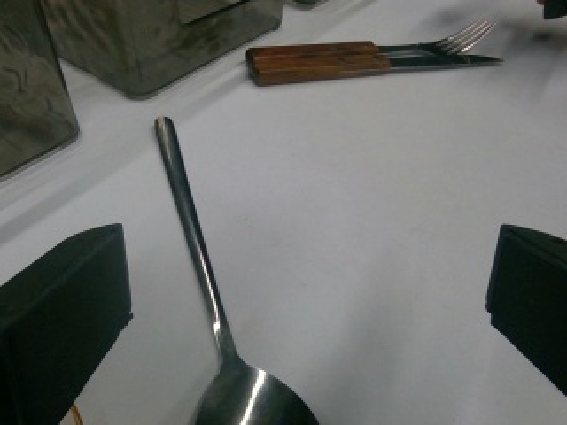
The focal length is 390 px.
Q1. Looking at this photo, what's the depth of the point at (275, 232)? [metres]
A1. 0.169 m

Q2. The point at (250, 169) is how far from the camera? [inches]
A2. 7.6 in

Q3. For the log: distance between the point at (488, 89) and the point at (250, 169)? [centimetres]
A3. 19.6 cm

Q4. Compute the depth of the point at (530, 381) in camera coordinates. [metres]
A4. 0.139 m

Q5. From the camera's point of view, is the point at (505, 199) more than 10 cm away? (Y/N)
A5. Y

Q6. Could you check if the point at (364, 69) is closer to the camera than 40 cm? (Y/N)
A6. Y

